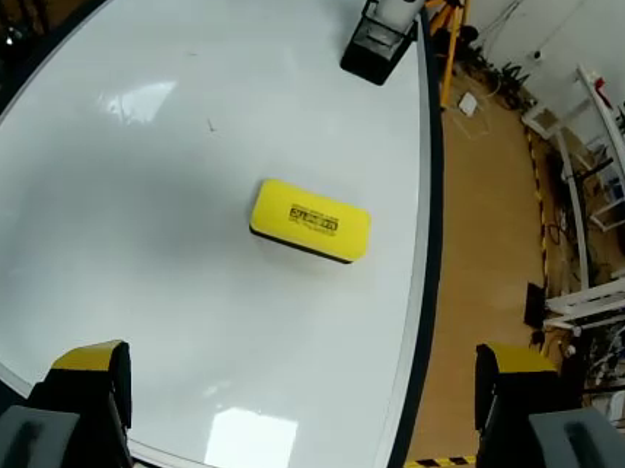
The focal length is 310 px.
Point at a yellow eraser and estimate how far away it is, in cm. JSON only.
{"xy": [293, 216], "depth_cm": 27.6}
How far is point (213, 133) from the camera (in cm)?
31.7
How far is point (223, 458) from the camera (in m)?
0.201
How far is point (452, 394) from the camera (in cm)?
103.9
